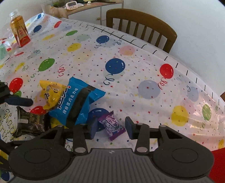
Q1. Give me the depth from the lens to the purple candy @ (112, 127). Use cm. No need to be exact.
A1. ~15 cm.

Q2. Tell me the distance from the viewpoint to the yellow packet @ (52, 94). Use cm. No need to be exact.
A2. ~15 cm.

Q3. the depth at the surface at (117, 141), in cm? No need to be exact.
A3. ~15 cm.

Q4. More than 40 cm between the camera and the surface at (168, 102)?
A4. No.

